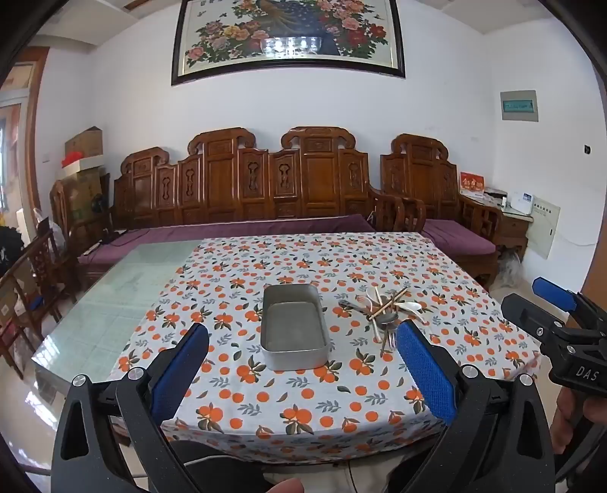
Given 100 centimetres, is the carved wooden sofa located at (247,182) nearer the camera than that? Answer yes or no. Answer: no
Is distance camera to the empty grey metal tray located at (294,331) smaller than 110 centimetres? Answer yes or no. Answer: yes
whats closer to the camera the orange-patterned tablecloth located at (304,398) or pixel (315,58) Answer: the orange-patterned tablecloth located at (304,398)
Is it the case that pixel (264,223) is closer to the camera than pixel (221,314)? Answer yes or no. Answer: no
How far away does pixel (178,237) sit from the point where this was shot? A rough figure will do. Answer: 133 centimetres
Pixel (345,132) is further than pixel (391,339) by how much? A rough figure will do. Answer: 102 centimetres
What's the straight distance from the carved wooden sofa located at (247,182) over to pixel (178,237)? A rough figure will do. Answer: 61 centimetres
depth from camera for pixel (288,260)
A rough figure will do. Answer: 78 centimetres
